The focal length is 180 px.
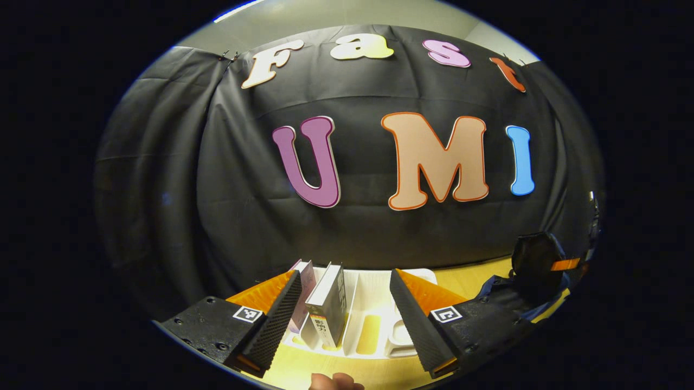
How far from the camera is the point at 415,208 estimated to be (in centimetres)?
51.3

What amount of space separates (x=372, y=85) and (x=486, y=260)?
2.948 feet

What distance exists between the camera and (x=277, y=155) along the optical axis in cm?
59.3

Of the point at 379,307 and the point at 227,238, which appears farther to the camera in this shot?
the point at 227,238

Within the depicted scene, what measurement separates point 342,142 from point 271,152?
28.3cm

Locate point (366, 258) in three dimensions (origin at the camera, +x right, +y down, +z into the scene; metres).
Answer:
(0.076, 0.259, 0.617)

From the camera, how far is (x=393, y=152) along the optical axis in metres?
0.485

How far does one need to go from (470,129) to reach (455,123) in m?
0.058

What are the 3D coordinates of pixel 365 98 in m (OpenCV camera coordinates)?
(0.061, -0.363, 0.471)

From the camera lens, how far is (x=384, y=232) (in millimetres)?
569

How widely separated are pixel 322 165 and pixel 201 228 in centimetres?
61.4

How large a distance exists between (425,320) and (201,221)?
0.823m

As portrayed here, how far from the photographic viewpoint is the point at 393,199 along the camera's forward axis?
19.74 inches

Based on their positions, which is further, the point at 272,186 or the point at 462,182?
the point at 272,186

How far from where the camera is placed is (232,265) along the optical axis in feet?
1.959

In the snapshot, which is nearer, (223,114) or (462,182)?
(462,182)

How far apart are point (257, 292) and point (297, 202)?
0.548 metres

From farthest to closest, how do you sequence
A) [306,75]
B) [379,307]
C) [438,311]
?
[306,75], [379,307], [438,311]

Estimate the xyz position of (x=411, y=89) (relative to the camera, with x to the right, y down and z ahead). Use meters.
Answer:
(0.212, -0.404, 0.429)

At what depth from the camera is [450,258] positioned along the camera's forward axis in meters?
0.549

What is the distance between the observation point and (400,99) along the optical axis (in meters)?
0.446

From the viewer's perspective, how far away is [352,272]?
395mm

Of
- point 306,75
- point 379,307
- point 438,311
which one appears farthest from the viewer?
point 306,75
